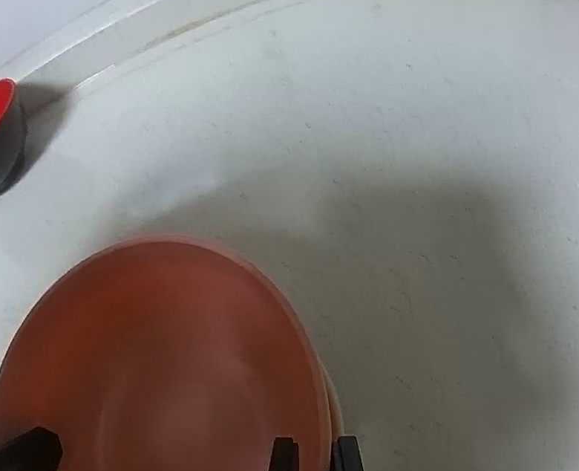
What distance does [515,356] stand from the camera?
0.18 meters

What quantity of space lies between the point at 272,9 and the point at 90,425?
36.0 centimetres

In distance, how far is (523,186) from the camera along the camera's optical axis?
225 mm

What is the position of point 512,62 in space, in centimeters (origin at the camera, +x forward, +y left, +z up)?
(28.1, -15.2, 13.0)

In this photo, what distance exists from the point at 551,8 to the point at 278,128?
0.27 metres

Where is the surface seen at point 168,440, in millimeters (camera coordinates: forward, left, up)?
(141, 42, -68)

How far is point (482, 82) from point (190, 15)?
0.852 ft

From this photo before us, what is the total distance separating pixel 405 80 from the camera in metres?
0.29

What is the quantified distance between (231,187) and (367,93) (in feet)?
0.35

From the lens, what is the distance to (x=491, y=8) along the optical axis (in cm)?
32.2

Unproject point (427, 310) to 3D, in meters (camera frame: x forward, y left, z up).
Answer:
(0.201, -0.063, -0.033)

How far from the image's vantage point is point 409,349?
0.19 metres

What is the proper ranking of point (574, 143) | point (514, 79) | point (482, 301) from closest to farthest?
point (482, 301), point (574, 143), point (514, 79)

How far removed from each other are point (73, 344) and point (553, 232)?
0.23 meters

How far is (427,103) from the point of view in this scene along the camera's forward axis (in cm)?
27.2

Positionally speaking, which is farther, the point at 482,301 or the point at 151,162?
the point at 151,162

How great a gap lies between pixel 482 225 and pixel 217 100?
0.20 meters

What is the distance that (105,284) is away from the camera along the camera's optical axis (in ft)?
0.48

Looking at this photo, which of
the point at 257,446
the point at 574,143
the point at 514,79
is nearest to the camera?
the point at 257,446

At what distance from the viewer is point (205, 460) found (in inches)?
5.29

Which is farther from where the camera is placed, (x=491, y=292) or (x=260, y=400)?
(x=491, y=292)

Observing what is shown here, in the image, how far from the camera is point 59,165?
334 mm

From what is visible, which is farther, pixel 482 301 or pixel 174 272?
pixel 482 301
